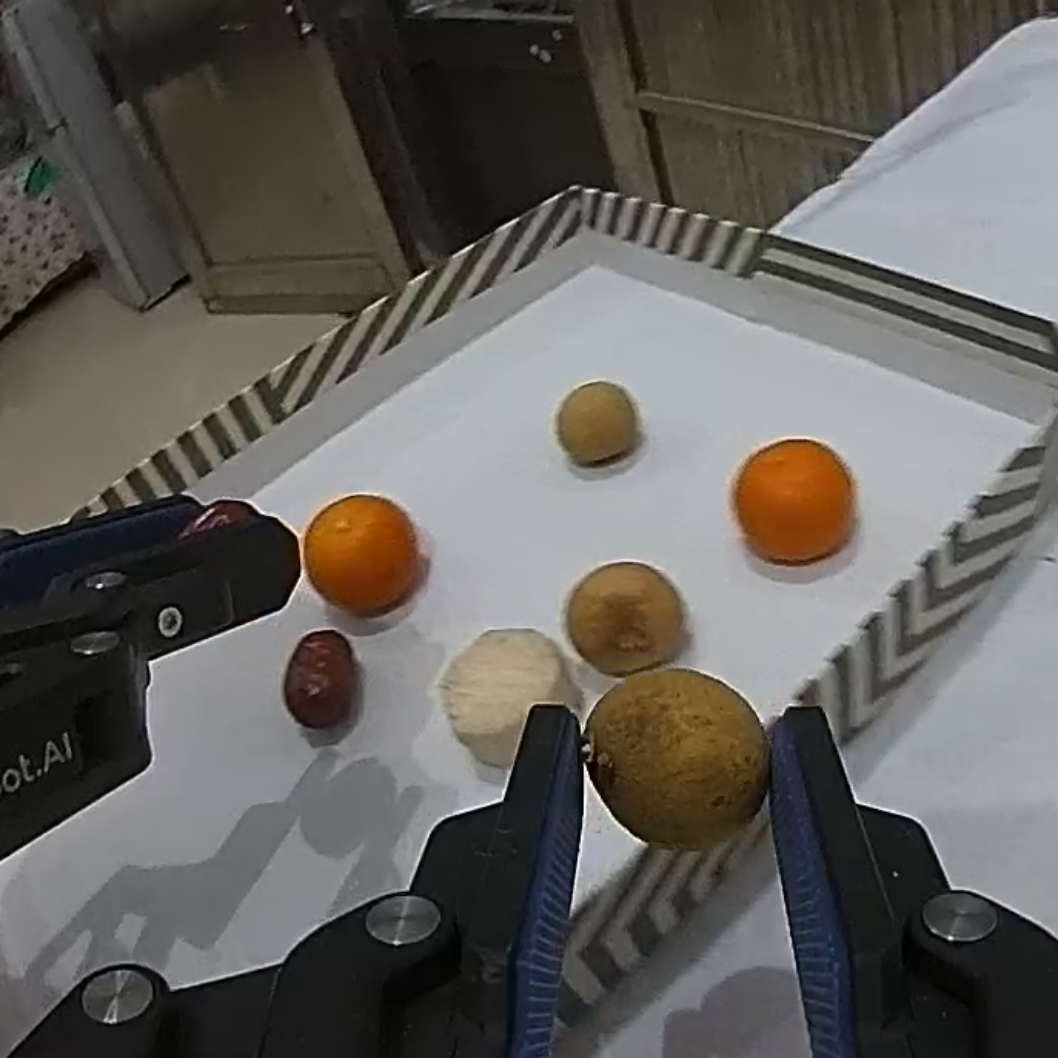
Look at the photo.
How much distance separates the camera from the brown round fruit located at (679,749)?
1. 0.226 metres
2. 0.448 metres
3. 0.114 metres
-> 3.
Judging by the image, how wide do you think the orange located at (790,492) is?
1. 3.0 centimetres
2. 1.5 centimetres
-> 1.
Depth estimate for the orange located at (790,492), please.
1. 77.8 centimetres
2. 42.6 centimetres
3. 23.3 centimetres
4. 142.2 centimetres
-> 3.
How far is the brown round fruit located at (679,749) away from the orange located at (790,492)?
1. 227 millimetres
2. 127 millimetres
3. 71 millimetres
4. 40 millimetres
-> 2.
